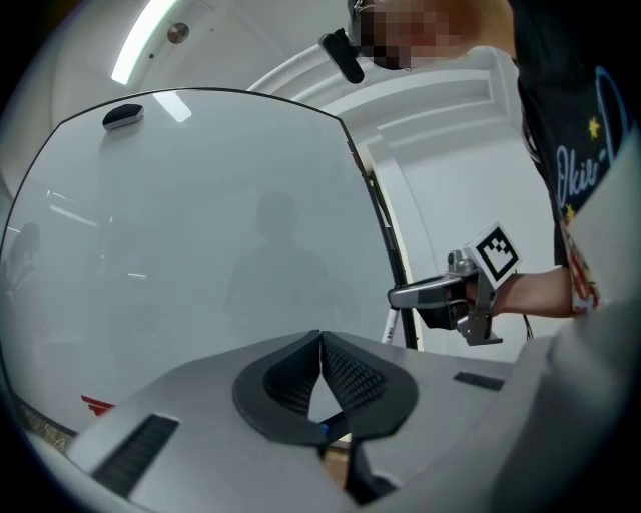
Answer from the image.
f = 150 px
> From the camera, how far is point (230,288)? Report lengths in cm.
20.4 cm
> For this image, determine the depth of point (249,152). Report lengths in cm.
27.4 cm
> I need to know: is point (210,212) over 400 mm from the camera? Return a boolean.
False
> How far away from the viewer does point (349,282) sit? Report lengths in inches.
11.8 in
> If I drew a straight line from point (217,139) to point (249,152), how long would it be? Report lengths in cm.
8.4 cm
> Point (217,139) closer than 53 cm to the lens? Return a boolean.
True
